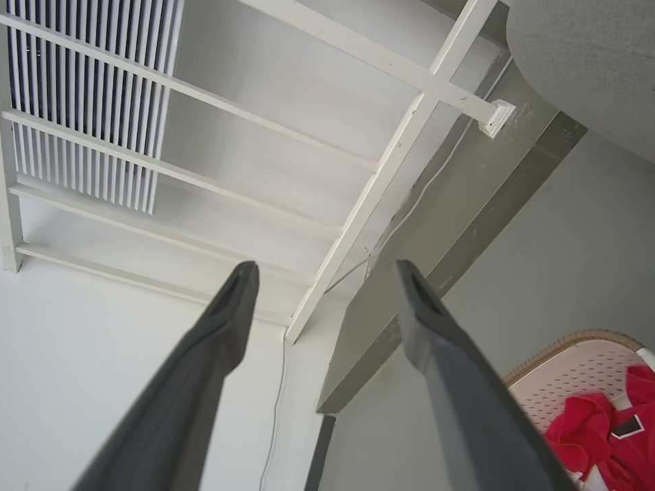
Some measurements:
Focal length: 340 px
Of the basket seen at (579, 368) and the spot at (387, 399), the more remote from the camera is the spot at (387, 399).
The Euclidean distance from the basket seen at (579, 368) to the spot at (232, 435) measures ninety-five centimetres.
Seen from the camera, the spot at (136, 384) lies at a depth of ninety-two centimetres.
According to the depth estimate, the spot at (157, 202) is ninety-nine centimetres from the camera.
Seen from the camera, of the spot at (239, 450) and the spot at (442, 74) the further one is the spot at (239, 450).
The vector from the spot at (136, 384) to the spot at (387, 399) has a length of seventy centimetres.
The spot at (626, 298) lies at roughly forty-four centimetres from the camera.
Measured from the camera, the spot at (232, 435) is one hundred centimetres away.
